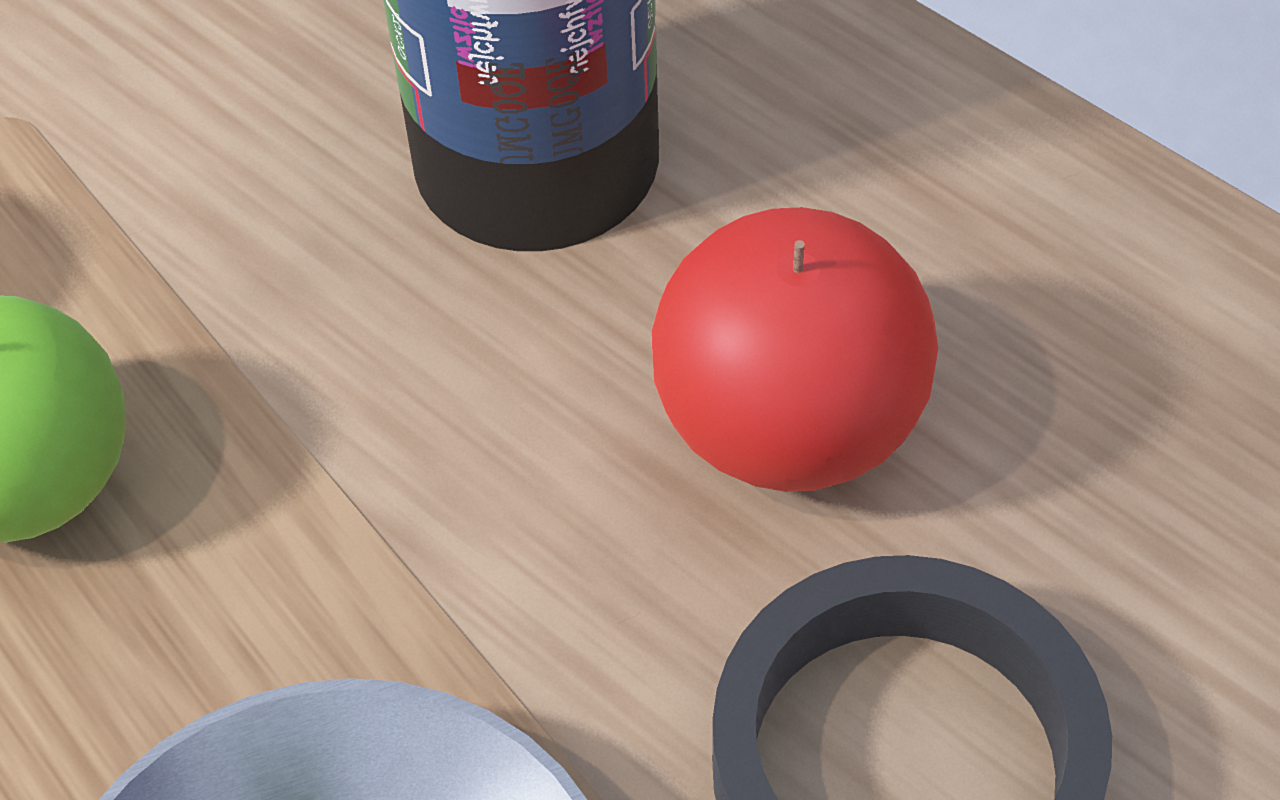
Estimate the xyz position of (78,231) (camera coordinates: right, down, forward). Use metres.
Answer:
(-0.169, -0.051, 0.652)

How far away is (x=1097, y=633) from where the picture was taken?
0.567 metres

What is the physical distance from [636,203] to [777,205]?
43mm

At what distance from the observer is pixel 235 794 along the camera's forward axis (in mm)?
534

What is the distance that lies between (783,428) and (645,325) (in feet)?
0.304

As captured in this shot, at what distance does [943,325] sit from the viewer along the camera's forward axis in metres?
0.625

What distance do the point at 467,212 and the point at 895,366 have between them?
0.152 meters

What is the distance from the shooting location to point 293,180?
0.662 meters

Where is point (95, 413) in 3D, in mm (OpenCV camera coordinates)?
(-142, 4, 563)

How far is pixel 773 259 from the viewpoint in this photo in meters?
0.552

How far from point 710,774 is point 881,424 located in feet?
0.325

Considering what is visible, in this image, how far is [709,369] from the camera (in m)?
0.549

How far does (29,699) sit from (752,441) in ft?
0.657

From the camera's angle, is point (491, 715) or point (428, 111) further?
point (428, 111)

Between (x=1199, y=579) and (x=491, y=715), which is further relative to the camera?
(x=1199, y=579)

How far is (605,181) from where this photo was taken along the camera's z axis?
0.629 metres

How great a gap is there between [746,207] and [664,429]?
0.084 meters

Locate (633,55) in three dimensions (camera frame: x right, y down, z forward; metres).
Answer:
(-0.002, -0.096, 0.600)

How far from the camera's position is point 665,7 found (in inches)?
27.53

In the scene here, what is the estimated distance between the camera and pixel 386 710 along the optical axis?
536mm

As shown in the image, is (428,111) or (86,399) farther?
(428,111)
